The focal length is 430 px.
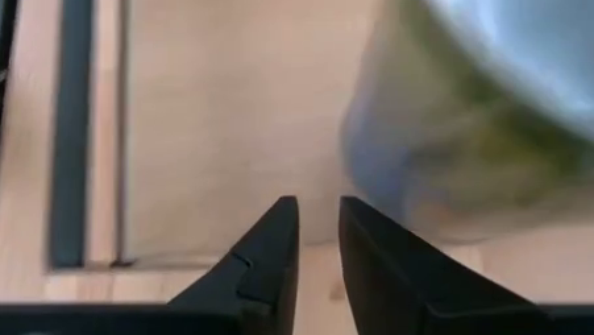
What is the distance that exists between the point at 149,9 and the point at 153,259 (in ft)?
0.29

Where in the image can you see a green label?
[480,165]

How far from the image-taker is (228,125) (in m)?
0.14

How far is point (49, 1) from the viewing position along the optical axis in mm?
332

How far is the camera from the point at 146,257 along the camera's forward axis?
0.437 ft

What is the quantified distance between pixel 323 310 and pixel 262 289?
0.711ft

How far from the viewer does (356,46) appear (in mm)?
147

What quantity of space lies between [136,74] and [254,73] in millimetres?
42

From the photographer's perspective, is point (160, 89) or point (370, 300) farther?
point (160, 89)

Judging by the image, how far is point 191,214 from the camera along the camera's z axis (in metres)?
0.14

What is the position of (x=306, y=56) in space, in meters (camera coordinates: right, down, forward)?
(0.003, -0.039, 0.147)

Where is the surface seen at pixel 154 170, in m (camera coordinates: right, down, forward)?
(-0.047, 0.001, 0.139)

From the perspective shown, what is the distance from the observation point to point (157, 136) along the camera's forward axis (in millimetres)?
142

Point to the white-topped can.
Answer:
(519, 60)

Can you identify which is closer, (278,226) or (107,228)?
(278,226)

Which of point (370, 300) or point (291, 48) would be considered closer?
point (370, 300)

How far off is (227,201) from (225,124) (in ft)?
0.08

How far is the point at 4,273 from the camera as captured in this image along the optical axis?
283 mm

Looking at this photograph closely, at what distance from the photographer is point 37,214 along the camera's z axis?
0.29 meters
